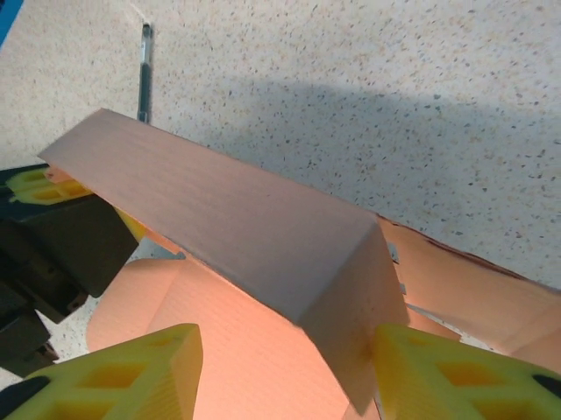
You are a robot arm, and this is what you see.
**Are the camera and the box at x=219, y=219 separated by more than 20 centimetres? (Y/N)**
N

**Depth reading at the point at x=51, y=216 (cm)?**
14.3 centimetres

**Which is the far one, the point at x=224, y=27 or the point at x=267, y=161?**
the point at x=224, y=27

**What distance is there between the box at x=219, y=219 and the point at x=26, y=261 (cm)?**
10.7 centimetres

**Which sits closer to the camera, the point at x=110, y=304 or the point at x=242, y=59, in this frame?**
the point at x=110, y=304

